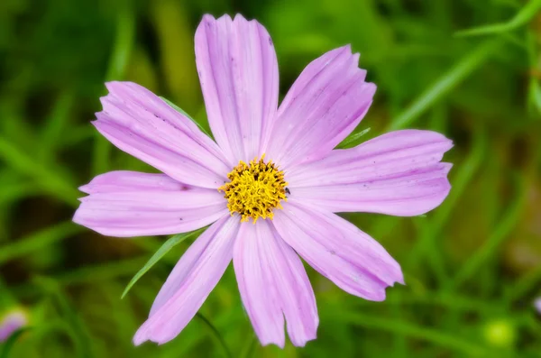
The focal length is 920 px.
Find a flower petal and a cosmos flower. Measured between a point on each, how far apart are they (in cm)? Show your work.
Flower petal: pixel (379, 175), depth ≈ 18.6 cm
Cosmos flower: pixel (261, 183), depth ≈ 19.4 cm
Offset across the image ≈ 2.4 cm
Depth offset = 19.4 - 18.6 = 0.8 cm
Distance = √(offset across the image² + depth offset²) = √(2.4² + 0.8²) = 2.5 cm
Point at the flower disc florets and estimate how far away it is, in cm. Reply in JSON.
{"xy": [254, 189], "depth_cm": 19.2}
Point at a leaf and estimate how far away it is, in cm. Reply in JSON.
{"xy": [160, 255], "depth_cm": 16.4}
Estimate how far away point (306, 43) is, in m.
0.28
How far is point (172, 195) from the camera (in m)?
0.18
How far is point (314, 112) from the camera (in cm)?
19.0
